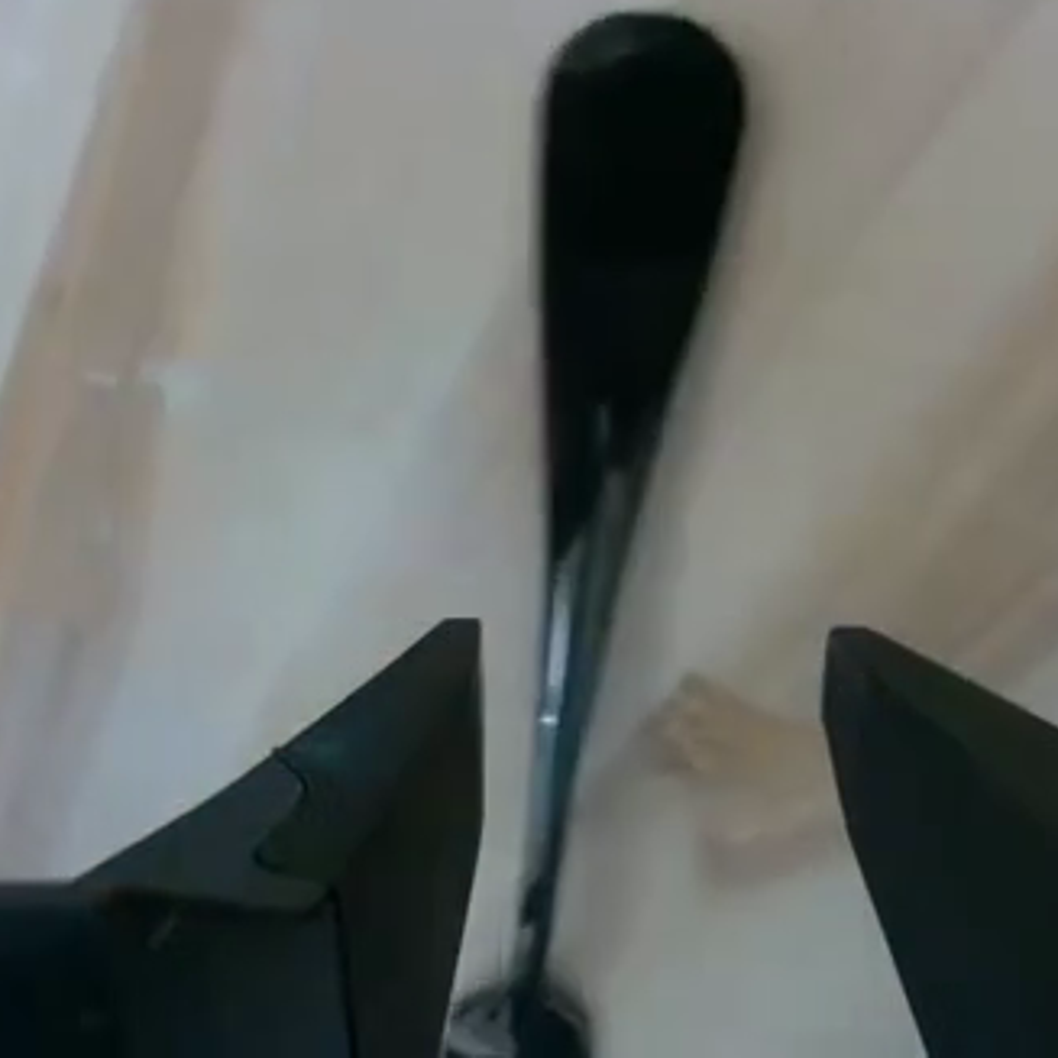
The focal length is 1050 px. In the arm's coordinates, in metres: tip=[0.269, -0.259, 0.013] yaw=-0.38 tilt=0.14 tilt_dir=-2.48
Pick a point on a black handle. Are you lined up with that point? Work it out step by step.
Black handle: pixel (613, 380)
Where the gripper would land: (657, 573)
Error right in the image: about -0.006 m
Error up in the image: about 0.025 m
Image right, in the arm's axes = (cos(yaw), sin(yaw)) = (cos(-0.38), sin(-0.38)) = (0.929, -0.371)
Image up, in the arm's axes = (-sin(yaw), cos(yaw)) = (0.371, 0.929)
Move = error right * image right + error up * image up = -0.006 * (0.929, -0.371) + 0.025 * (0.371, 0.929) = (0.004, 0.025) m
Goal = tip + move = (0.269, -0.259) + (0.004, 0.025) = (0.273, -0.234) m
Length of the move = sqrt(0.004^2 + 0.025^2) = 0.025 m
Lined up (within 0.02 m)? 0.025 >= 0.02, so no
